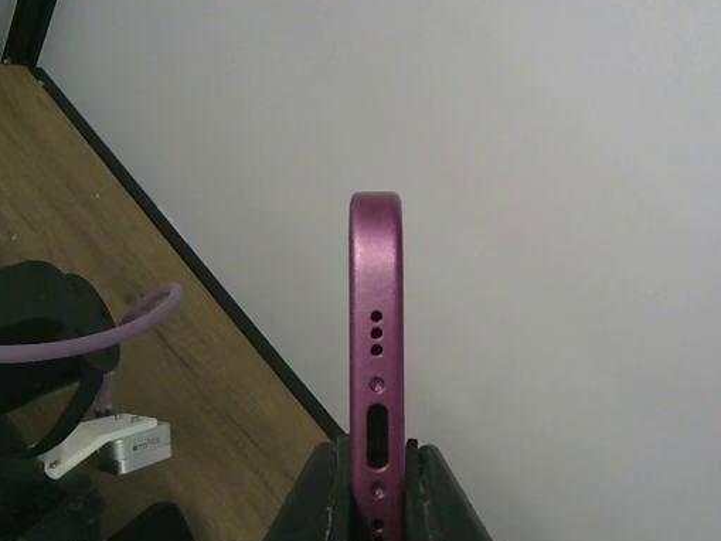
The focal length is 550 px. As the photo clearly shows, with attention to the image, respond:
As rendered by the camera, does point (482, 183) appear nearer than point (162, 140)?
Yes

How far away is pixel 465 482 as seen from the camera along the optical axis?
1.894ft

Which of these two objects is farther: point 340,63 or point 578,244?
point 340,63

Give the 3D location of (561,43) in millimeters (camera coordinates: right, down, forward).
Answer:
(161, -182, 436)

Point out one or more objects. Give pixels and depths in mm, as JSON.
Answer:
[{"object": "bare purple phone", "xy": [374, 308], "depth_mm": 80}]

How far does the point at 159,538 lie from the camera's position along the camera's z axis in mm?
428

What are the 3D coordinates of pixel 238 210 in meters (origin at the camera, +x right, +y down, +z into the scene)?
(-0.142, -0.070, 0.655)

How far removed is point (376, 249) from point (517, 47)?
43.5cm

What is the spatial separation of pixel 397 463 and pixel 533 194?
0.433m

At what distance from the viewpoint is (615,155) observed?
43.4 cm

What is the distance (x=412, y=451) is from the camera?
0.277 feet

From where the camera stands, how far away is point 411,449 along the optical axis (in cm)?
8.5

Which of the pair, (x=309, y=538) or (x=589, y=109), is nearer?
(x=309, y=538)

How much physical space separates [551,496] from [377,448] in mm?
523

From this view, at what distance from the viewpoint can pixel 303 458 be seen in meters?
0.564

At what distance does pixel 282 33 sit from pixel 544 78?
0.274 m

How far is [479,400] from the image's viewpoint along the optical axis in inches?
21.54

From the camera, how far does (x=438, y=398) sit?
572mm
